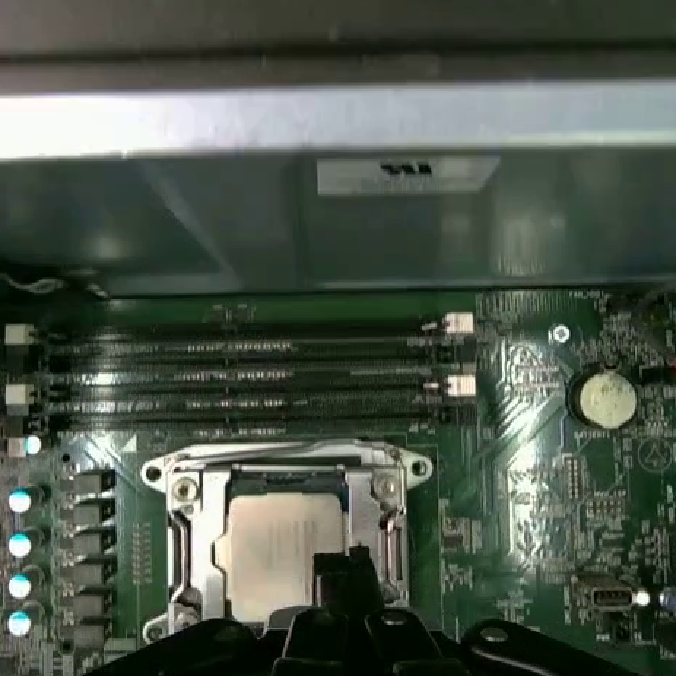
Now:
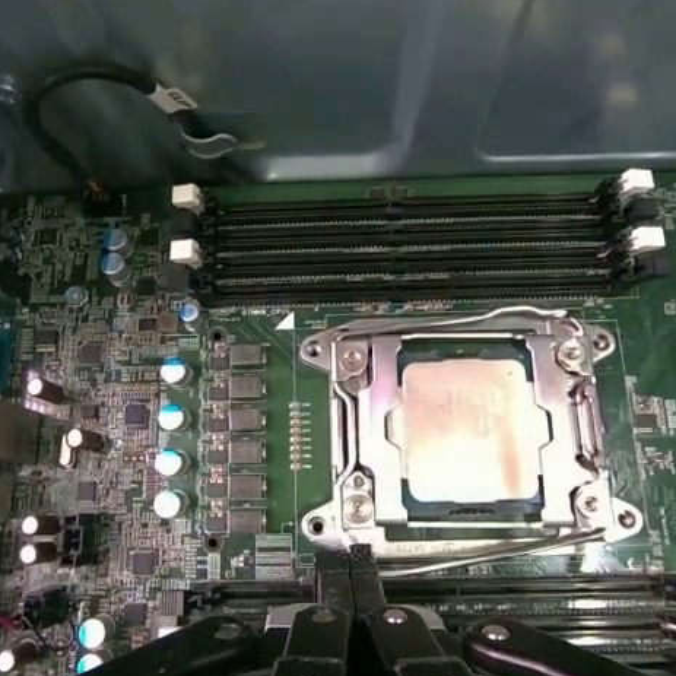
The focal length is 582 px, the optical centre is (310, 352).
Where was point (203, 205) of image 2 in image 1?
[39, 339]
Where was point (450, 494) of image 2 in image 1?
[266, 615]
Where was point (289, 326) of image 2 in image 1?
[132, 448]
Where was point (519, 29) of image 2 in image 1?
[302, 242]
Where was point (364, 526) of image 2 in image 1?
hidden
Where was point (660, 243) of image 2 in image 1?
[471, 392]
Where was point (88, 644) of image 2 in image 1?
out of view
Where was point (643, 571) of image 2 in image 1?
hidden
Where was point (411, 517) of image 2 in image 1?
hidden
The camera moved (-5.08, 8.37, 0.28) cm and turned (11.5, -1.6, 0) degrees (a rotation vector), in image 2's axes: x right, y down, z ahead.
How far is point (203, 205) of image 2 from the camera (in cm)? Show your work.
In image 1: (39, 339)
Lens distortion: small
With the camera's turn undone = (39, 339) rotated by (-11.5, 1.6, 0) degrees = (54, 456)
Disparity in y = 456 - 205 = 251 px
Pixels from centre = 456 - 352 = 104 px
Depth = (focal length * move down - pixels from centre * move ahead) / disparity = (582 * 8.37 - 104 * 0.28) / 251 = (4871.34 - 29.12) / 251 = 4842.22 / 251 = 19.3 cm
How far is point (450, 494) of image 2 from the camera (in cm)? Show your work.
In image 1: (266, 615)
Lens distortion: small
With the camera's turn undone = (266, 615) rotated by (-11.5, 1.6, 0) degrees = (278, 771)
Disparity in y = 771 - 494 = 277 px
Pixels from centre = 771 - 352 = 419 px
Depth = (focal length * move down - pixels from centre * move ahead) / disparity = (582 * 8.37 - 419 * 0.28) / 277 = (4871.34 - 117.32) / 277 = 4754.02 / 277 = 17.2 cm
